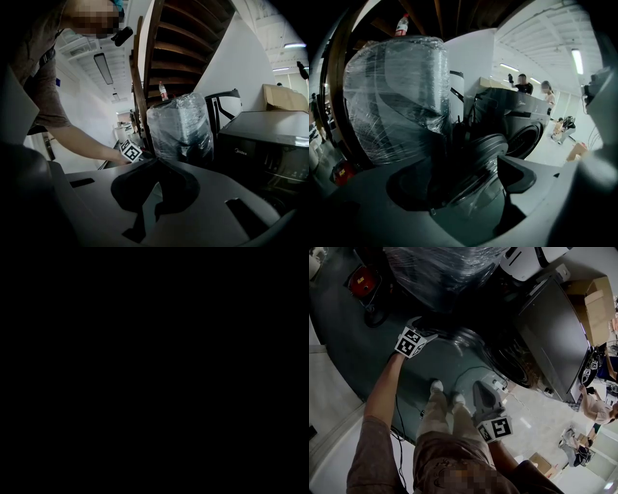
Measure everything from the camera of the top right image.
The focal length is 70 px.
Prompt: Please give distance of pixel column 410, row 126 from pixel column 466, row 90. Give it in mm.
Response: Roughly 1480 mm in a straight line.

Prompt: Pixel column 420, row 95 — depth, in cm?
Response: The depth is 24.5 cm.

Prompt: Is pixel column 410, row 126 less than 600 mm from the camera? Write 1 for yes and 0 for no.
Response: 1

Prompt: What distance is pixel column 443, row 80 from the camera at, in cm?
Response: Depth: 30.3 cm.

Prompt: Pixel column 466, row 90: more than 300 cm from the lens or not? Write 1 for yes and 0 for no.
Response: 0

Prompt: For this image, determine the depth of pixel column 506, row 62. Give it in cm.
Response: It's 271.1 cm away.

